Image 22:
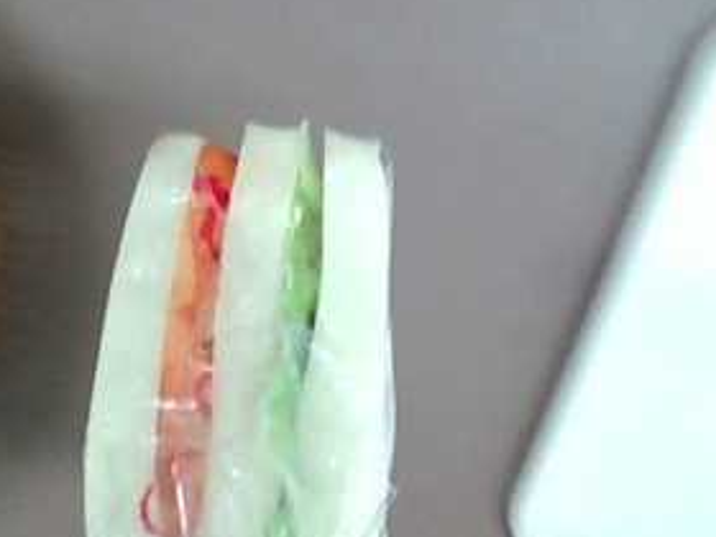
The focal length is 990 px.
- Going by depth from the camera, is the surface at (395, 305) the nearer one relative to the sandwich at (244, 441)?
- no
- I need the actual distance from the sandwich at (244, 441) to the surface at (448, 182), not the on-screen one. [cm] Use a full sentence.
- The estimated distance from the surface at (448, 182) to the sandwich at (244, 441) is 28.0 cm.
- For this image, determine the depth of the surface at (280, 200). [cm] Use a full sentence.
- In this image, the depth of the surface at (280, 200) is roughly 17.8 cm.
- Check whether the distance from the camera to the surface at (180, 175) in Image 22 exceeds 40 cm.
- no
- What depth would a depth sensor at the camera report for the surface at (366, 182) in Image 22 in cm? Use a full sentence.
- The distance from the camera to the surface at (366, 182) in Image 22 is 18.8 cm.
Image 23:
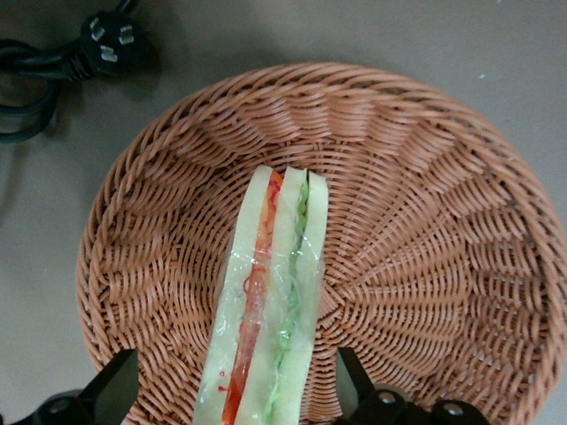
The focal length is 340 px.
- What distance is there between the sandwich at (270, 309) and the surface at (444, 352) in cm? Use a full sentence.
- The surface at (444, 352) lies at a distance from the sandwich at (270, 309) of about 15.3 cm.
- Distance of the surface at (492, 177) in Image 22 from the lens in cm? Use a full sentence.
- Measured from the camera, the surface at (492, 177) in Image 22 is 41.8 cm away.
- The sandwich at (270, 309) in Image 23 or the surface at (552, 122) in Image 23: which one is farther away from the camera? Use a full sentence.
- Of the sandwich at (270, 309) in Image 23 and the surface at (552, 122) in Image 23, the one farther from the camera is the surface at (552, 122) in Image 23.
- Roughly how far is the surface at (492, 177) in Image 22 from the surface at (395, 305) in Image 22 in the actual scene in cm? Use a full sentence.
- The direct distance between the surface at (492, 177) in Image 22 and the surface at (395, 305) in Image 22 works out to 6.8 cm.
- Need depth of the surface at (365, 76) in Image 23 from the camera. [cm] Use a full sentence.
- The range from the camera to the surface at (365, 76) in Image 23 is 17.1 cm.
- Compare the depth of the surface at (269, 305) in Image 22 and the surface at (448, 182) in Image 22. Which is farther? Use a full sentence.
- Of the surface at (269, 305) in Image 22 and the surface at (448, 182) in Image 22, the one with the larger depth is the surface at (448, 182) in Image 22.
